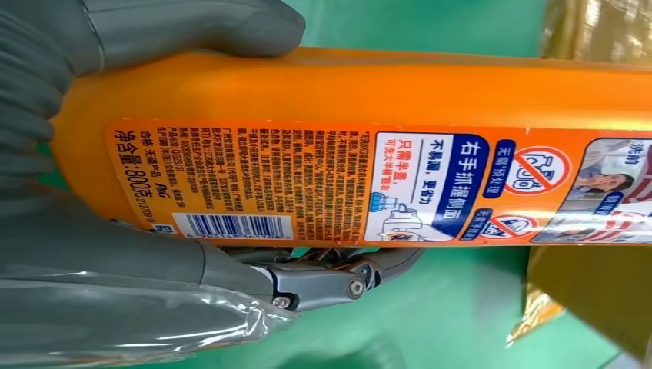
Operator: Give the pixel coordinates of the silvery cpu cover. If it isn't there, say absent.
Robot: absent
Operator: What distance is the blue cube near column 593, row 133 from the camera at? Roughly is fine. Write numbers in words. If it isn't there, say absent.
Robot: absent
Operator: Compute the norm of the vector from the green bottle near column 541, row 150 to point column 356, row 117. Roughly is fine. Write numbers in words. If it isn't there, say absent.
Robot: absent
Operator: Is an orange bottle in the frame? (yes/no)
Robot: Yes.
